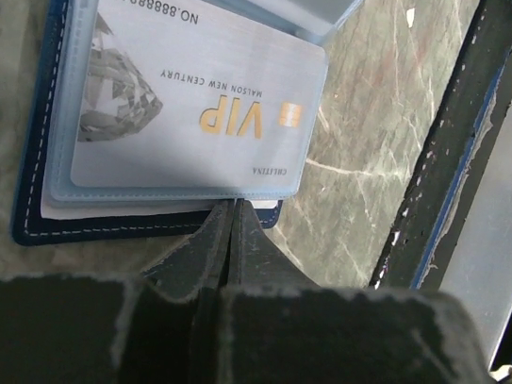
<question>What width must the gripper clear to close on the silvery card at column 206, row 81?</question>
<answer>I'd say 5.8cm.</answer>
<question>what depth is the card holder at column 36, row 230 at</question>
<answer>Its depth is about 10.6cm.</answer>
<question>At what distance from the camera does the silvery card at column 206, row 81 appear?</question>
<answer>That's 12.0cm.</answer>
